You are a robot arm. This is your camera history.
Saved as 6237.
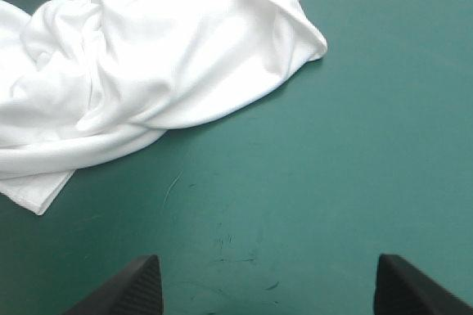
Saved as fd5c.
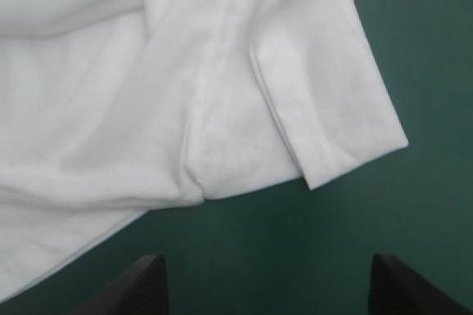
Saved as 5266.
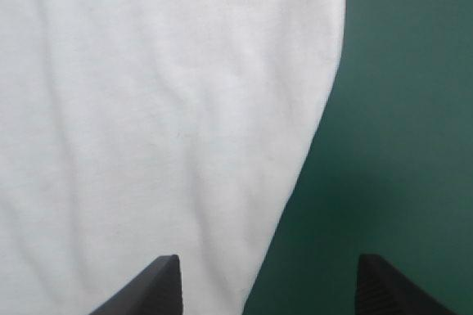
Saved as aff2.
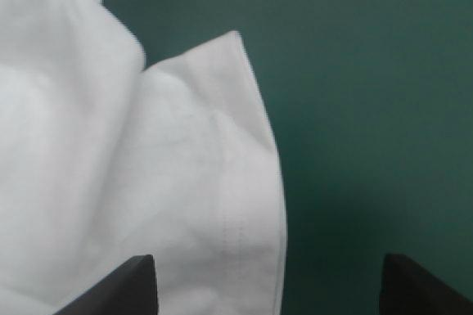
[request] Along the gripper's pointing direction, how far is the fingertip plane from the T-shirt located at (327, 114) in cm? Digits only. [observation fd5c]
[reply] 14.1
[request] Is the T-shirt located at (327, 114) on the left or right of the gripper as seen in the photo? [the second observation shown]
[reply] right
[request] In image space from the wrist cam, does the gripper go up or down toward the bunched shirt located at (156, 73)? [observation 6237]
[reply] up
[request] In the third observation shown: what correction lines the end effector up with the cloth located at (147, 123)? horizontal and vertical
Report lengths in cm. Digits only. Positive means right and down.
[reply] [-5.4, -3.1]
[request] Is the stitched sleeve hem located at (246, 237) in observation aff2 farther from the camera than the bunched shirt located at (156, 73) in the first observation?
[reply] no
